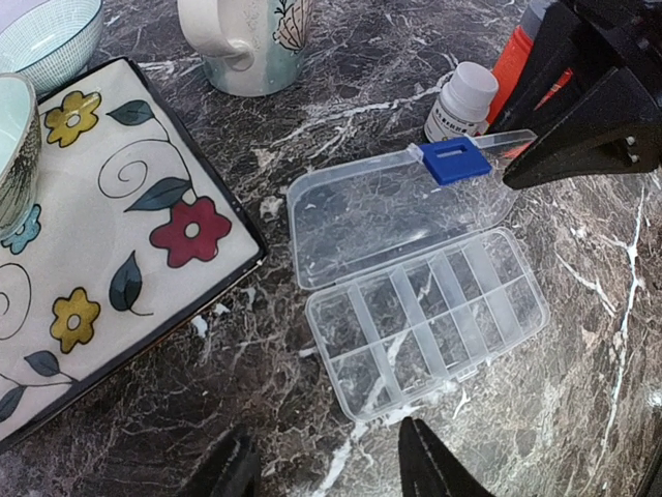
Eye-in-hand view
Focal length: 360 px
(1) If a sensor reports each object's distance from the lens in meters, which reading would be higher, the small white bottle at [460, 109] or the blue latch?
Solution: the small white bottle
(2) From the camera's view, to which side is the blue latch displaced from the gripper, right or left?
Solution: right
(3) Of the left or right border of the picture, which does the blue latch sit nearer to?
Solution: right
